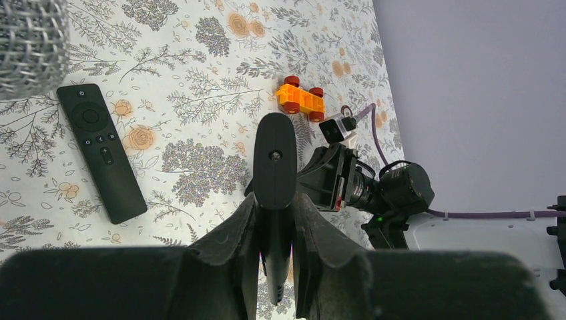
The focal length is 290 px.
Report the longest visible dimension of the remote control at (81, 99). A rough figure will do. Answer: approximately 149 mm
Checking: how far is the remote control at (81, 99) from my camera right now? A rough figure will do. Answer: approximately 294 mm
